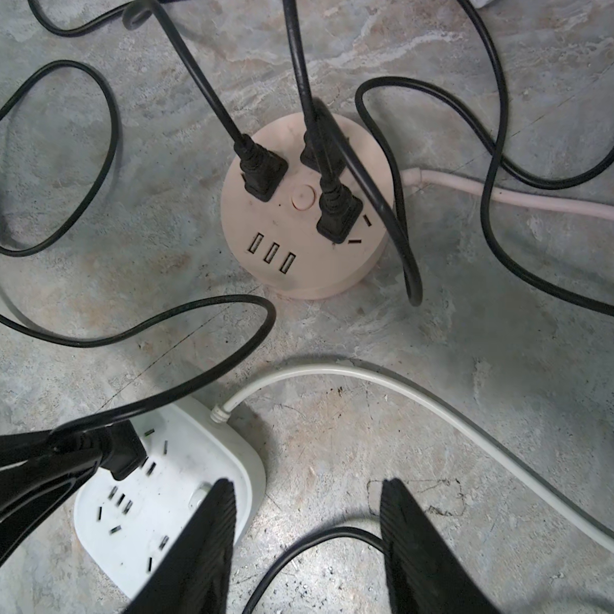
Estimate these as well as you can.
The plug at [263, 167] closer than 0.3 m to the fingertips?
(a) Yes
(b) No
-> a
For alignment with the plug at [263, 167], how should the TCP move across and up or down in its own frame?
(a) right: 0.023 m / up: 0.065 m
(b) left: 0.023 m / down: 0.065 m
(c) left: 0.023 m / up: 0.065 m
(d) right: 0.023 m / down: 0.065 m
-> c
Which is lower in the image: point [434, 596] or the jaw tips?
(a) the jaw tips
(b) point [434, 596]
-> b
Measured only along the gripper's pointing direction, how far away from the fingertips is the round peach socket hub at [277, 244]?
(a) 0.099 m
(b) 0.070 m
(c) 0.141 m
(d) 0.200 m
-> c
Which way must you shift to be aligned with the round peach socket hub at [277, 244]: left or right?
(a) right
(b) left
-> b
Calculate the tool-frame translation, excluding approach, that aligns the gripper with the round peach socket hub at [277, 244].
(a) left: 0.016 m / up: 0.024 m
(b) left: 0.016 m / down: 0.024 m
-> a
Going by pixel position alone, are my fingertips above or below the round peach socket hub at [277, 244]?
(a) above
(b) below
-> b
